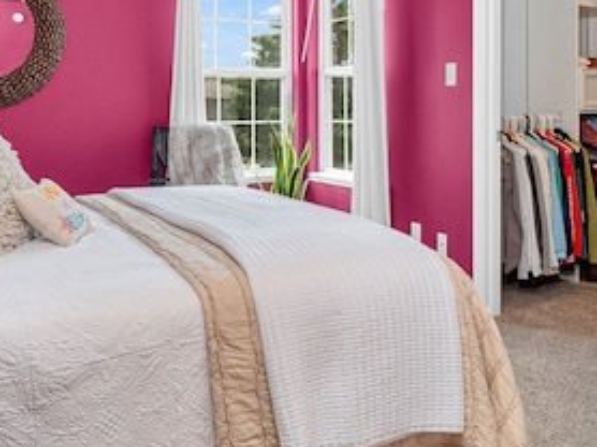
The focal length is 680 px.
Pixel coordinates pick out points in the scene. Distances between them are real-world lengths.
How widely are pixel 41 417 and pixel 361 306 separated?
0.72 m

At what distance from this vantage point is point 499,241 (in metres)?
3.50

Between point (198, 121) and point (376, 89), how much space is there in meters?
1.17

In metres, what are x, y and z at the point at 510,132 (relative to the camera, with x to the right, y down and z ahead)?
(1.25, -0.55, 3.93)

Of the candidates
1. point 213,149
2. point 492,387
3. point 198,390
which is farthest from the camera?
point 213,149

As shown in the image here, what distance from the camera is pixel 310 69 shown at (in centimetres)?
481

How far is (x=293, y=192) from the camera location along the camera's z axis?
459 cm

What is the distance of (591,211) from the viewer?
4032 millimetres

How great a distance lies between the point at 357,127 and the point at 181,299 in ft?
8.81

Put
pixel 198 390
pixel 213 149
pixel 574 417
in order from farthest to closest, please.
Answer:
pixel 213 149 → pixel 574 417 → pixel 198 390

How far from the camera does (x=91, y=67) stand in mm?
4179

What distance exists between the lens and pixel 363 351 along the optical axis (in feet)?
5.34

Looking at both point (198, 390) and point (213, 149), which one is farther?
point (213, 149)

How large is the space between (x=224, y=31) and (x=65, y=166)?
1.44 m

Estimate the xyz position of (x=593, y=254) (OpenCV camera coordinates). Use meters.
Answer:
(1.75, 0.17, 4.03)

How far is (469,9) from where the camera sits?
11.2 feet

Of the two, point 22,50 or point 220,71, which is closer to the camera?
point 22,50

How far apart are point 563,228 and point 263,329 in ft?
9.46

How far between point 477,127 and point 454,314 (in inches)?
76.1

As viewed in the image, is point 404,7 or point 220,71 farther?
point 220,71

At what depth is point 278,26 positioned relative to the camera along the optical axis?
483 cm

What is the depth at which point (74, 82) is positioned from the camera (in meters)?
4.14

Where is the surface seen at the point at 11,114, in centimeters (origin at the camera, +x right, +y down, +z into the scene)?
(-170, -66, 400)
